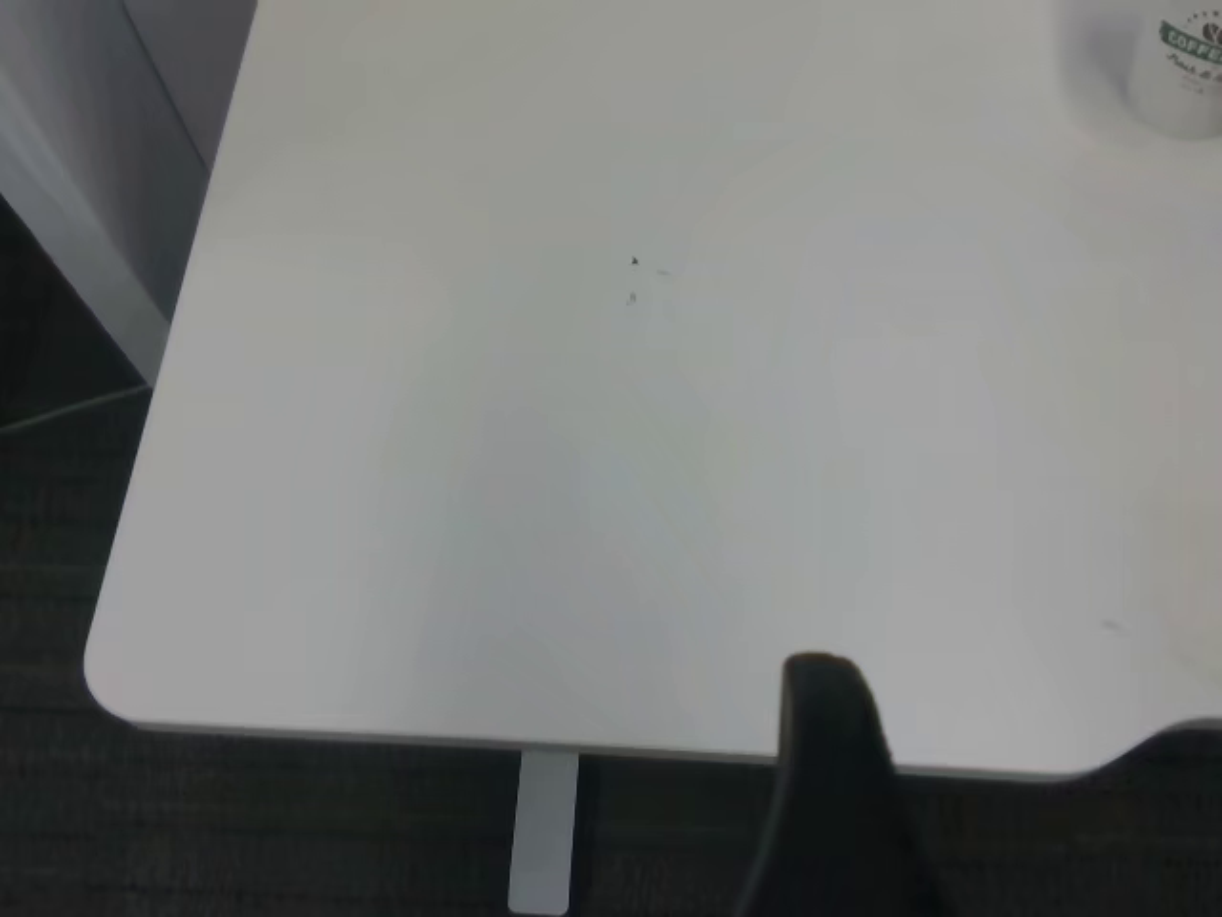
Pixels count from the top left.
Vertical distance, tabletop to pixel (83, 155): 43 millimetres.
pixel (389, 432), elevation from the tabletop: 0 millimetres.
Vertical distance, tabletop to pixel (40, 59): 89 millimetres.
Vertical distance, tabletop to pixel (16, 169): 71 millimetres.
